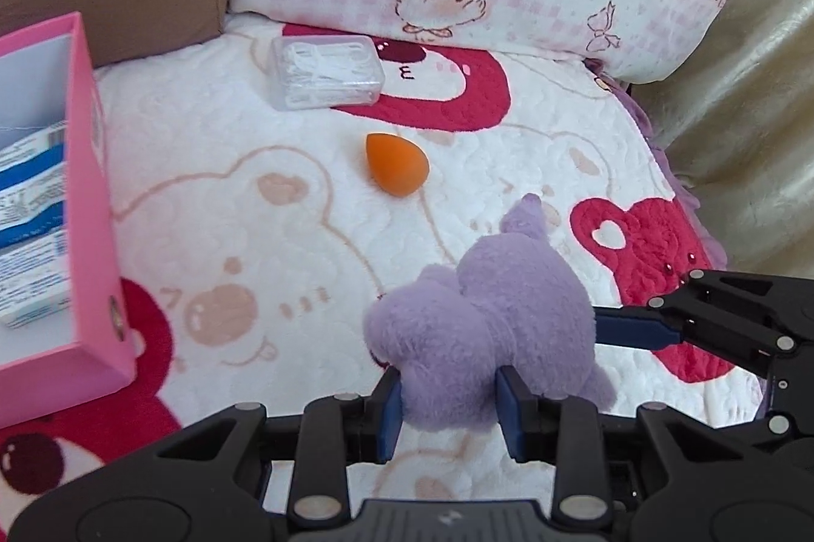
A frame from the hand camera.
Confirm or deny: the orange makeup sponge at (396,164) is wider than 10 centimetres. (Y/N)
N
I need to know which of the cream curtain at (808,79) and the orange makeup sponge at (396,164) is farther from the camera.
the cream curtain
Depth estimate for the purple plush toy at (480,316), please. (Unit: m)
about 0.161 metres
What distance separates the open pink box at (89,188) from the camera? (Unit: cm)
about 18.2 centimetres
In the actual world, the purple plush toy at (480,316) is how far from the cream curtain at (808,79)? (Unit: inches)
about 30.9 inches
